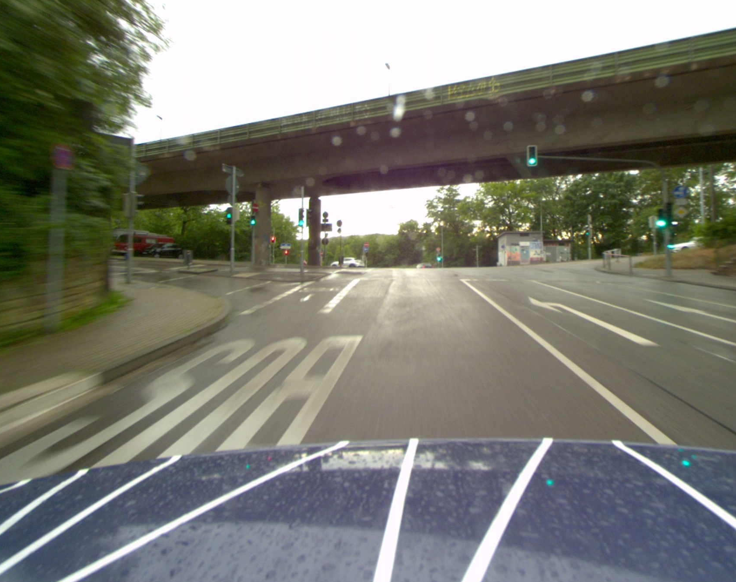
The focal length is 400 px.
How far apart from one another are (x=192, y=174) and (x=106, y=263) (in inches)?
906

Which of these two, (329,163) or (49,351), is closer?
(49,351)

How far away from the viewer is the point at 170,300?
11980 mm

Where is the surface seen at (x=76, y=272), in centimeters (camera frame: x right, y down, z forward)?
(-508, -38, 774)

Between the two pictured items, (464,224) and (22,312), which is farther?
(464,224)

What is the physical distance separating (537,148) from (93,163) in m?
16.8

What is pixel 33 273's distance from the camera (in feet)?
22.2

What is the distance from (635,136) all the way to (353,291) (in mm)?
13859

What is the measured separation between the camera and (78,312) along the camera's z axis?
310 inches

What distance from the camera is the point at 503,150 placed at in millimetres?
18195

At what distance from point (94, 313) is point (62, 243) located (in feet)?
6.08

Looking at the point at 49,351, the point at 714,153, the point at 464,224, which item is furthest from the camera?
the point at 464,224

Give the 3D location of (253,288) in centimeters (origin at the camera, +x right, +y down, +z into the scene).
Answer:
(-412, -17, 1555)

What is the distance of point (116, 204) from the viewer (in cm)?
949

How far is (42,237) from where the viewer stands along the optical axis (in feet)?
19.9

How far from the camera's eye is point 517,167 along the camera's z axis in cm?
1978

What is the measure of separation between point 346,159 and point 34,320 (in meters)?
18.6

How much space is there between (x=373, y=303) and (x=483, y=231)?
53675 millimetres

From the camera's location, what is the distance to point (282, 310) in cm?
1035

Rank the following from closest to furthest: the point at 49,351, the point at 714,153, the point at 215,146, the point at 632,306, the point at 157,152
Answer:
the point at 49,351 → the point at 632,306 → the point at 714,153 → the point at 215,146 → the point at 157,152

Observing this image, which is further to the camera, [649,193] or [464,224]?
[464,224]

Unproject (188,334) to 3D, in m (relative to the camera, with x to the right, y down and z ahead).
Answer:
(-3.00, 0.68, 7.38)

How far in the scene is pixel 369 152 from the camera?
22.2 meters
